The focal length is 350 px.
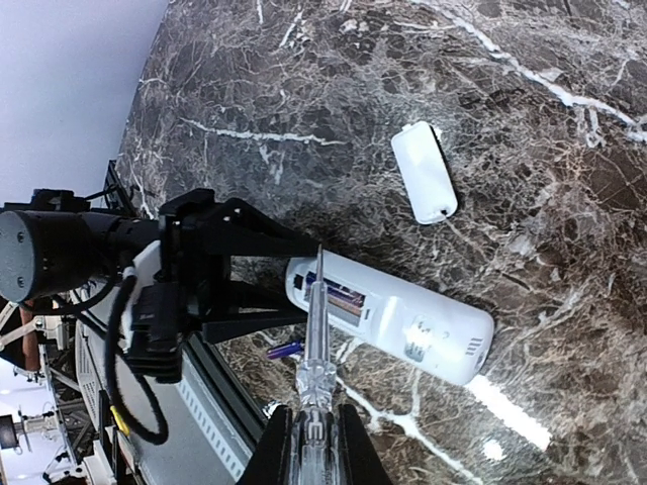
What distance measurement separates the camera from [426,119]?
0.641 ft

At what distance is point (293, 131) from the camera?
272mm

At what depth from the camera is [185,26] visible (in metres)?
0.43

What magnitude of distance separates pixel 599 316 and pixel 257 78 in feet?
1.08

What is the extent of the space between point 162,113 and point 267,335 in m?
0.37

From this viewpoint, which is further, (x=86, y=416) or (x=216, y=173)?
(x=86, y=416)

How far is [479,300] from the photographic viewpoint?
174 millimetres

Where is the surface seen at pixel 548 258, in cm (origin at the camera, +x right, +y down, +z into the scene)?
(12.0, 0.8, 14.9)

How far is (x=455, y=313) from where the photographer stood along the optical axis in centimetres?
16.8

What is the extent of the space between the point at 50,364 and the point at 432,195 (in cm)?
401.1

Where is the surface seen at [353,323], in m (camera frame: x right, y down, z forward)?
(0.024, 0.049, 0.206)

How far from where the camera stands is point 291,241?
8.70 inches

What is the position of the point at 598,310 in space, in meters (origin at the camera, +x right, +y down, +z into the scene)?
(0.142, 0.033, 0.130)

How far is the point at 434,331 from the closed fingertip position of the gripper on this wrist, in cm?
9.9

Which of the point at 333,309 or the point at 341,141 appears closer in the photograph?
the point at 333,309

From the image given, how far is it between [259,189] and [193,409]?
11.34 inches

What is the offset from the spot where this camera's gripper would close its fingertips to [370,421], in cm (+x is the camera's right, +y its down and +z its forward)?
(3.9, 7.3, 12.6)

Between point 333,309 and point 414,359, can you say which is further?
point 333,309

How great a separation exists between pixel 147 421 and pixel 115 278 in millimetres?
440

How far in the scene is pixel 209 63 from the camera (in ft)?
1.22

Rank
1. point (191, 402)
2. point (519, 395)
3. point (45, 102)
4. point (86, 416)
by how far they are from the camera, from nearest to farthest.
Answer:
1. point (519, 395)
2. point (191, 402)
3. point (45, 102)
4. point (86, 416)

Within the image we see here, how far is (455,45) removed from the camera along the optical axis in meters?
0.18

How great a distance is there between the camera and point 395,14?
205 millimetres

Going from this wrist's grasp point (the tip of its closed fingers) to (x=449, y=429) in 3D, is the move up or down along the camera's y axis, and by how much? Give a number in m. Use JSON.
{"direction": "down", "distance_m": 0.063}

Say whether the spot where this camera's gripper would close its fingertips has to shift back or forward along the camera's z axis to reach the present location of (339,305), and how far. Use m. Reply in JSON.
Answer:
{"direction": "forward", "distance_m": 0.118}

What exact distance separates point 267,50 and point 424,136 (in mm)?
196

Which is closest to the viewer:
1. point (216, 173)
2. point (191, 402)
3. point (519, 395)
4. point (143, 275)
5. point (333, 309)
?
point (519, 395)
